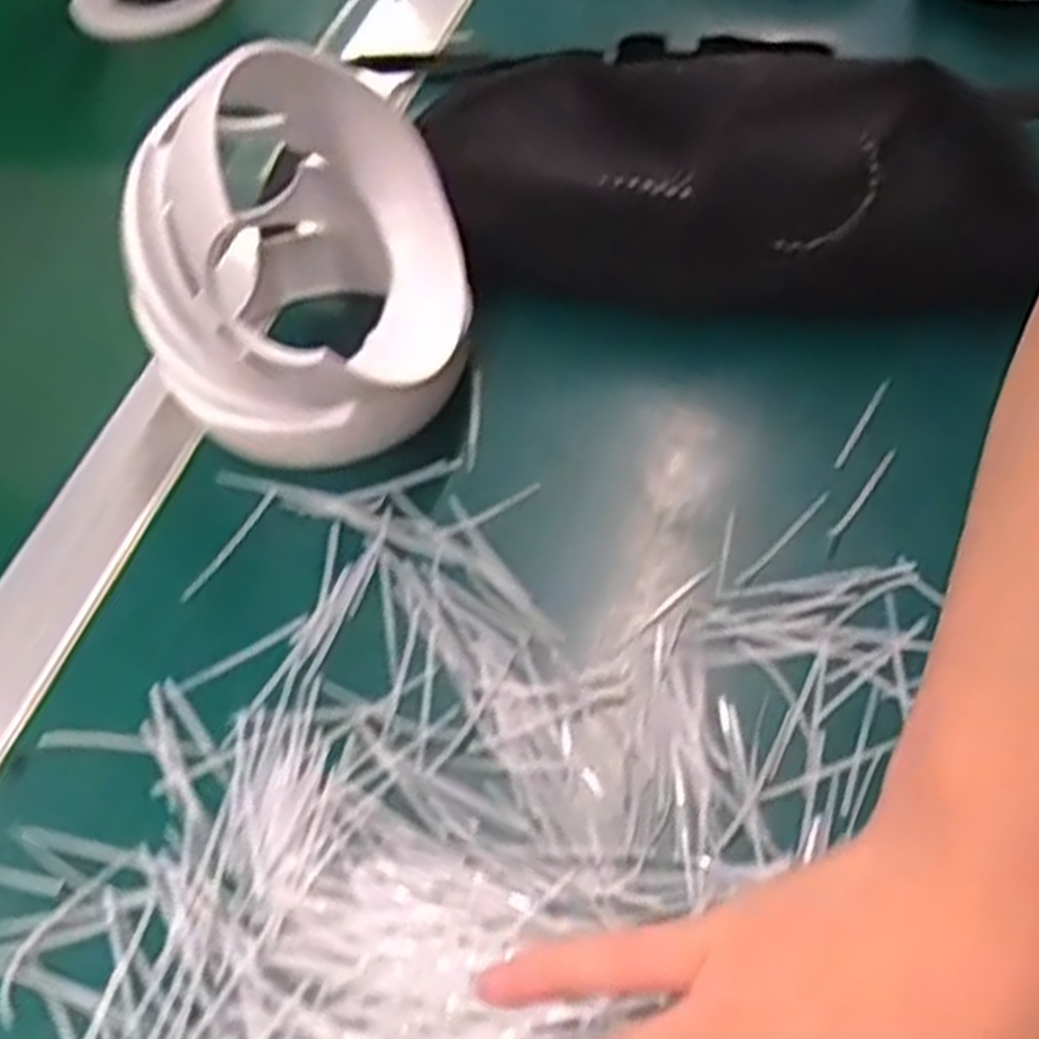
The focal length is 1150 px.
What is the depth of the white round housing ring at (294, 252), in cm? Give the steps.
Endpoints: (297, 43), (297, 469)
Actual span ≈ 15.0 cm
Apparent span = 469 − 43 = 426 px
Distance from the camera = focal length × actual span / apparent span = 1150 × 15.0 / 426 = 40.5 cm
